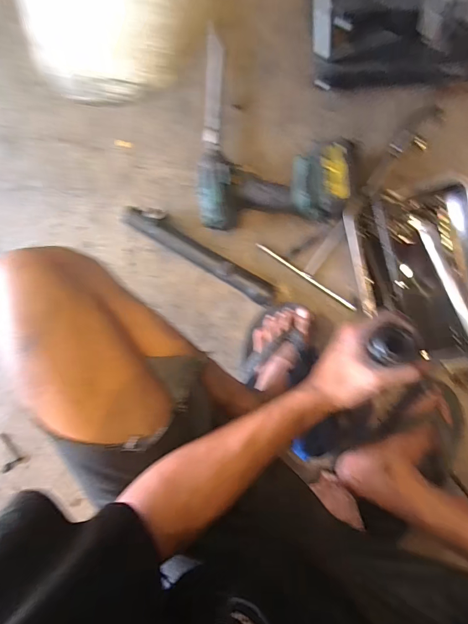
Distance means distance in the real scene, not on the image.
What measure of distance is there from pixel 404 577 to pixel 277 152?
0.634m

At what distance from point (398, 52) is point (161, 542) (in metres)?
0.805

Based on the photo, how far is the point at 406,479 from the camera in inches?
20.10

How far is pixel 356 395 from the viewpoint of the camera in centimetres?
36.0

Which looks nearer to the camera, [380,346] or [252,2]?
[380,346]

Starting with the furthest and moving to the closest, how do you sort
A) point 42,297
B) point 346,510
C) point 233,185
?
1. point 233,185
2. point 346,510
3. point 42,297

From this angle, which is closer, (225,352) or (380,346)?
(380,346)

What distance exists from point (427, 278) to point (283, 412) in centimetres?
41.4

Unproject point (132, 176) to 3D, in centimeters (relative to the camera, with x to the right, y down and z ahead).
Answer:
(-19.3, -25.7, 67.4)

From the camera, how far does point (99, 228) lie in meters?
0.673

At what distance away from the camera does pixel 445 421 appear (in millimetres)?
587

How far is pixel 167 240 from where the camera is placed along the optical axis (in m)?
0.627

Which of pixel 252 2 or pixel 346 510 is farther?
pixel 252 2

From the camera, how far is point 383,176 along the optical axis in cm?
64.3

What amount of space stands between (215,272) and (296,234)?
0.168m

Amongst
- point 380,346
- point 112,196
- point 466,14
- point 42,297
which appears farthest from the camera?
point 112,196

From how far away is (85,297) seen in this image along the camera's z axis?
1.131 feet

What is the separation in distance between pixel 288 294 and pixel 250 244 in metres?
0.114

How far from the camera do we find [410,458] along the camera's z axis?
1.765ft

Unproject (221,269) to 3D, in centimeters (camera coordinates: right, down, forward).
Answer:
(-2.1, -7.3, 61.1)

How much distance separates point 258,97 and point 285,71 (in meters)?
0.064

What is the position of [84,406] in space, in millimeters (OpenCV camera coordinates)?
(-142, 89, 336)

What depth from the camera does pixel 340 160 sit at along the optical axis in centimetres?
57.5
